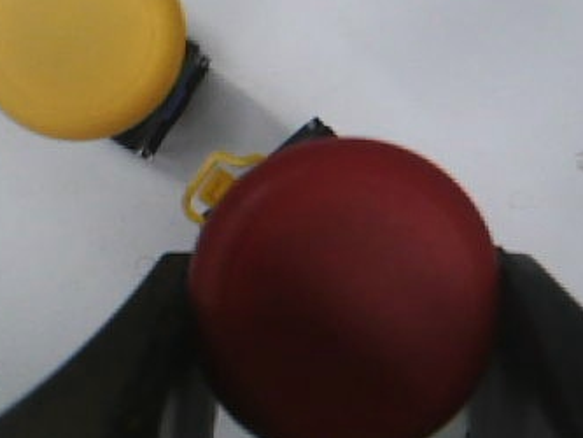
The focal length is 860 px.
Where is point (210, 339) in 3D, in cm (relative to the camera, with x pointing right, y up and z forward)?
(-1.0, -1.4, 10.8)

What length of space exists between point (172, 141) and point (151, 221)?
22 millimetres

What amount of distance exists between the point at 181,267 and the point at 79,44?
2.45 inches

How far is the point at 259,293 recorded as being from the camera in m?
0.106

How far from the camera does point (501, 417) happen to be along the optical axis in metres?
0.110

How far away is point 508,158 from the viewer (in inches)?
9.55

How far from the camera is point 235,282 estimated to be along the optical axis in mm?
106

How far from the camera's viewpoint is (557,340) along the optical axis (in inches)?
3.82

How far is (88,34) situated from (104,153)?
0.079 m

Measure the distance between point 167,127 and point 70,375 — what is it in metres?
0.135

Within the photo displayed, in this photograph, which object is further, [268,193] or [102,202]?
[102,202]

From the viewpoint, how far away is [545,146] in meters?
0.243

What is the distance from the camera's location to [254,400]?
10.7 centimetres

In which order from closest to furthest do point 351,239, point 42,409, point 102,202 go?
point 42,409 < point 351,239 < point 102,202

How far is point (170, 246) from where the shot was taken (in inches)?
9.37

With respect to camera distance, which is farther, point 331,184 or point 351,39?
point 351,39

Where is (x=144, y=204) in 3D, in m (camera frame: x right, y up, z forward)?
(-0.040, 0.004, 0.237)

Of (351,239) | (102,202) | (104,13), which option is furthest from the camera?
(102,202)

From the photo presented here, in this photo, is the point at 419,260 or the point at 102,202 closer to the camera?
the point at 419,260

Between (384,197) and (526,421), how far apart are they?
30mm

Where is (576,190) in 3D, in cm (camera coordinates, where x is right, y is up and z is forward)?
(8.2, 0.8, 24.4)

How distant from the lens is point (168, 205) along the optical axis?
237mm
